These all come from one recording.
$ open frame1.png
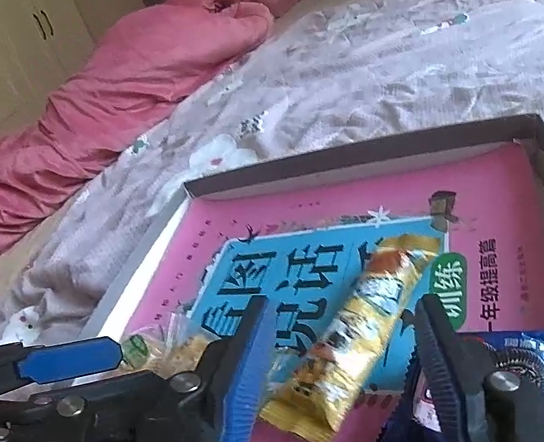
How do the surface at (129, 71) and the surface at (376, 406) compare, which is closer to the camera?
The surface at (376, 406).
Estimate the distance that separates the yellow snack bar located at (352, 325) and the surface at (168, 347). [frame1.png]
111 mm.
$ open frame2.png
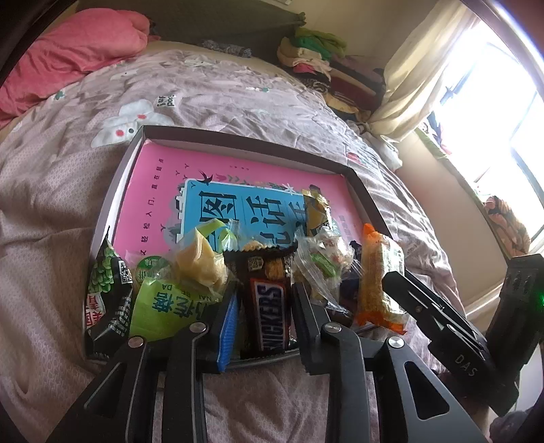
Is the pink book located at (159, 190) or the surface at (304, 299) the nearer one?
The surface at (304, 299).
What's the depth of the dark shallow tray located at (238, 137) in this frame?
233 mm.
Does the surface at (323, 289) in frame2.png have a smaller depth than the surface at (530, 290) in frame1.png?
Yes.
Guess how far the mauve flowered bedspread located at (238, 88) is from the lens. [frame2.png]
471 mm.
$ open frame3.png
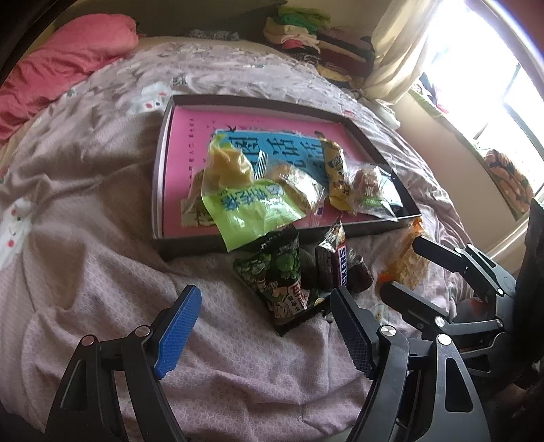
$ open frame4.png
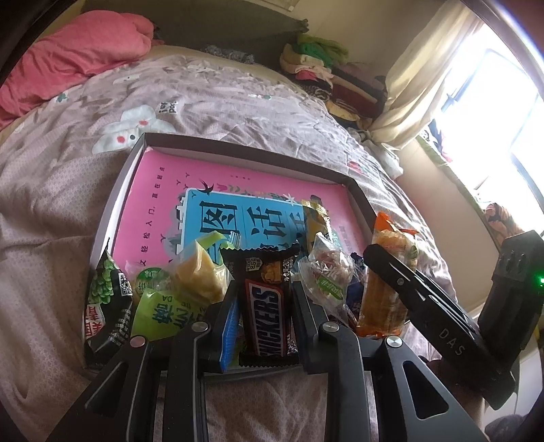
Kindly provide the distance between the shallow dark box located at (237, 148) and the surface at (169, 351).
225 mm.
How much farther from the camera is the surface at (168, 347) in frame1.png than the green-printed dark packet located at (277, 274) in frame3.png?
80 mm.
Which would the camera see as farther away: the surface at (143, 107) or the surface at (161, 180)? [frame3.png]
The surface at (143, 107).
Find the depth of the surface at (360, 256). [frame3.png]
197 mm.
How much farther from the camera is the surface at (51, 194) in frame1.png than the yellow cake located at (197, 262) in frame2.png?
577 mm.
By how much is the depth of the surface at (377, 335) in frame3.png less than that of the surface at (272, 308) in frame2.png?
42 mm.
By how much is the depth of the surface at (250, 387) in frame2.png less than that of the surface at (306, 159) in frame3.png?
139 mm.
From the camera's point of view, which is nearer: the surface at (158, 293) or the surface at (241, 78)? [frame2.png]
The surface at (158, 293).
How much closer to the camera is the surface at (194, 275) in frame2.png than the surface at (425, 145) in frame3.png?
1132 mm.
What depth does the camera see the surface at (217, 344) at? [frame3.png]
119 mm.
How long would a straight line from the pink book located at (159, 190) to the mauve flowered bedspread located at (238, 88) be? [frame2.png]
458 mm.
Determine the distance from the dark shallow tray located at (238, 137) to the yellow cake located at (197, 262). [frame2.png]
176 mm.
